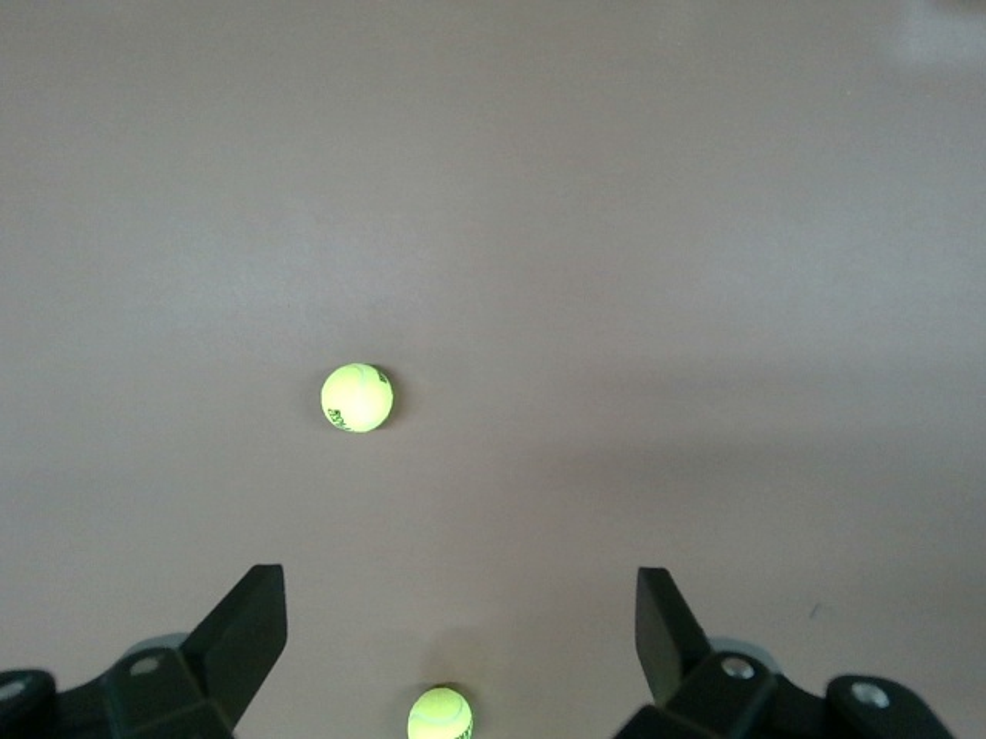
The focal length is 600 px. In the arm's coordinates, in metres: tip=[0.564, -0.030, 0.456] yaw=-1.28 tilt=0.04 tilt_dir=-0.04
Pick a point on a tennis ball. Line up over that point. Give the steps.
Tennis ball: pixel (358, 393)
Spot straight below the gripper: (483, 412)
Offset right in the picture ≈ -0.117 m
Offset up in the picture ≈ 0.027 m
Picture right, in the arm's axes = (cos(yaw), sin(yaw)) = (cos(-1.28), sin(-1.28)) = (0.287, -0.958)
Picture up, in the arm's axes = (-sin(yaw), cos(yaw)) = (0.958, 0.287)
Move = offset right · picture right + offset up · picture up = -0.117 · (0.287, -0.958) + 0.027 · (0.958, 0.287) = (-0.008, 0.120) m
New position = tip + move = (0.564, -0.030) + (-0.008, 0.120) = (0.556, 0.090) m
Distance to move = √((-0.008)² + 0.120²) = 0.120 m
Lined up before moving (within 0.02 m)? 0.120 ≥ 0.02, so no
